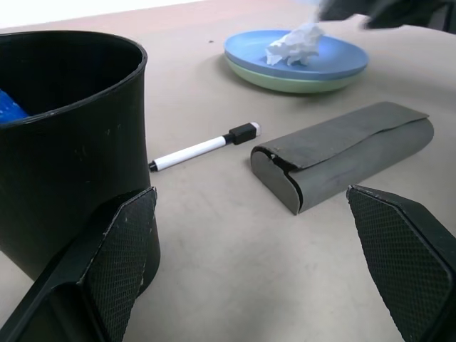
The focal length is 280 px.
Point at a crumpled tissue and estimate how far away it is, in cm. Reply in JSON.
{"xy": [293, 45], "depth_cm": 33.5}
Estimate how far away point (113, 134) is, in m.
0.08
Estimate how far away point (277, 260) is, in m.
0.15
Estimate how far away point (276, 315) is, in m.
0.13
